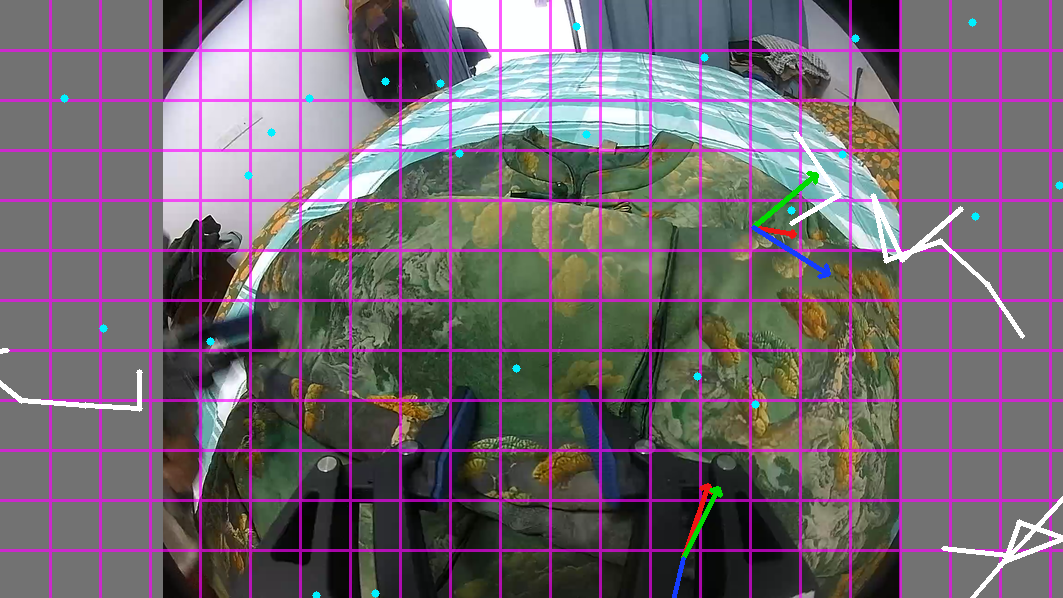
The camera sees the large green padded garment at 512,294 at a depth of 0.118 m.
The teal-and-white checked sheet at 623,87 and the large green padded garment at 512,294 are 0.612 m apart.
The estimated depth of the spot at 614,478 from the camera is 0.065 m.
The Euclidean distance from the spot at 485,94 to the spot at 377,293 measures 0.671 m.
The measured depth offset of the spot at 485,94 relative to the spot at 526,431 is 0.438 m.
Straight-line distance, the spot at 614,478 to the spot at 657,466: 0.012 m.
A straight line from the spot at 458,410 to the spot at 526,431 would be 0.027 m long.
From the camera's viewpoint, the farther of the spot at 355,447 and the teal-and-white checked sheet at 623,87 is the teal-and-white checked sheet at 623,87.
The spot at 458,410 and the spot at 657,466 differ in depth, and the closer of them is the spot at 657,466.
